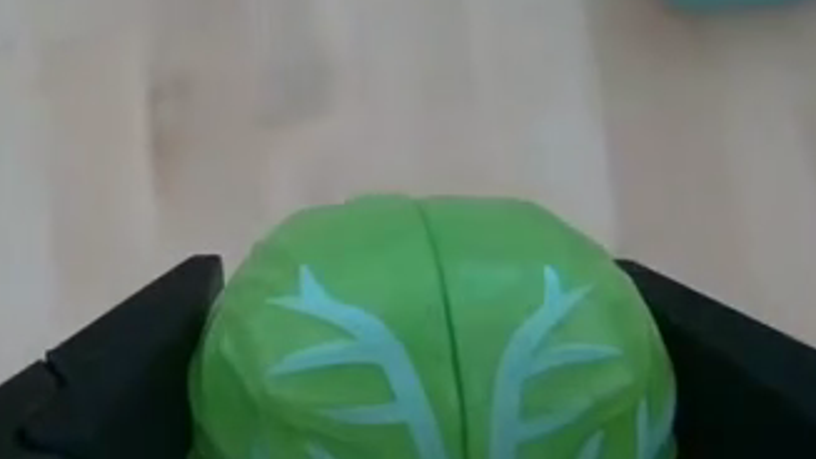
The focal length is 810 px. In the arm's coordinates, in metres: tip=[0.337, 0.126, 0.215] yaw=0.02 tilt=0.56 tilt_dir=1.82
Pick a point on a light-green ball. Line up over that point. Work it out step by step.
Light-green ball: at (435, 392)
Where the gripper would land: (425, 303)
Gap right in the image ~ 0.003 m
Gap up in the image ~ -0.009 m
Image right, in the arm's axes = (cos(yaw), sin(yaw)) = (cos(0.02), sin(0.02)) = (1.000, 0.020)
Image up, in the arm's axes = (-sin(yaw), cos(yaw)) = (-0.020, 1.000)
Move = gap right * image right + gap up * image up = 0.003 * (1.000, 0.020) + (-0.009) * (-0.020, 1.000) = (0.003, -0.009) m
Target = tip + move = (0.337, 0.126) + (0.003, -0.009) = (0.340, 0.117) m
Distance to move = sqrt(0.003**2 + (-0.009)**2) = 0.009 m
Already lined up (within 0.02 m)? 0.009 < 0.02, so yes
